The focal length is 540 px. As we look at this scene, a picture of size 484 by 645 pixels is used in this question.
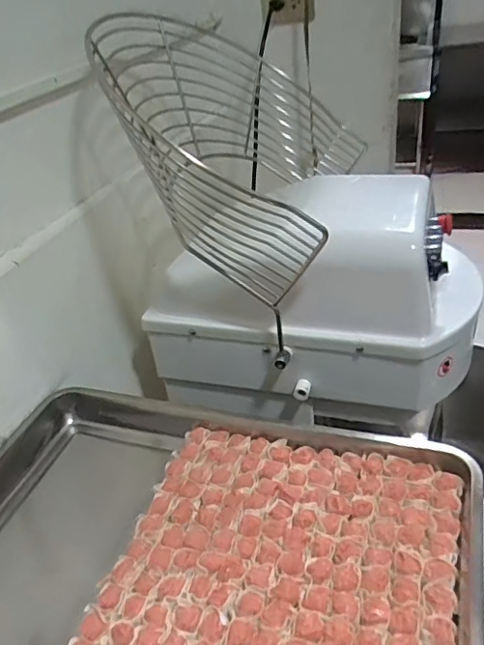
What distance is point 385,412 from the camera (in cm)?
87.4

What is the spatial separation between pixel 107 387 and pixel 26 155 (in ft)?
1.24

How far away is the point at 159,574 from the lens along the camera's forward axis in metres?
0.57

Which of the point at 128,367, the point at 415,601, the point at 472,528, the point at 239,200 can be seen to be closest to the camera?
the point at 415,601

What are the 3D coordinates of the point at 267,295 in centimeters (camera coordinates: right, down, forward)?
(3.6, -3.8, 78.5)

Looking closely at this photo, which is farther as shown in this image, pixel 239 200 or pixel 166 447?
pixel 166 447

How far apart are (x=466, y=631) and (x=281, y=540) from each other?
0.19m

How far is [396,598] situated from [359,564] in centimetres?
4.7

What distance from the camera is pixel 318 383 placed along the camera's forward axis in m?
0.87

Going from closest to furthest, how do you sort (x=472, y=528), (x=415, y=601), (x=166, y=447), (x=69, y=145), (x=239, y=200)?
(x=415, y=601), (x=472, y=528), (x=239, y=200), (x=166, y=447), (x=69, y=145)

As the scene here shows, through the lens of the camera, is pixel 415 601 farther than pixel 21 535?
No

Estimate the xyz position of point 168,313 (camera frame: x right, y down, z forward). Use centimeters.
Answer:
(-12.0, -1.5, 89.0)

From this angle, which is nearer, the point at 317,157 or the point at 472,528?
the point at 472,528

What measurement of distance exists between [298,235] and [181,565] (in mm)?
419

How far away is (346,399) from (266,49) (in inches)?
39.82

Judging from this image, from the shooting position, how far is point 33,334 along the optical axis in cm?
77.2

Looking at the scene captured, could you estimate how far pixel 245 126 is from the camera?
1.06 m

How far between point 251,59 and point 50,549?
2.979 feet

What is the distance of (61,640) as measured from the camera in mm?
667

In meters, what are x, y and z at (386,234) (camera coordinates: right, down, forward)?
(0.202, -0.123, 0.764)

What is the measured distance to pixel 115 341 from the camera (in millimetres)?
946

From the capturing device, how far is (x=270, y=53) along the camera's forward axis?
4.696 feet

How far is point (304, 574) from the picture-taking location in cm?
55.2
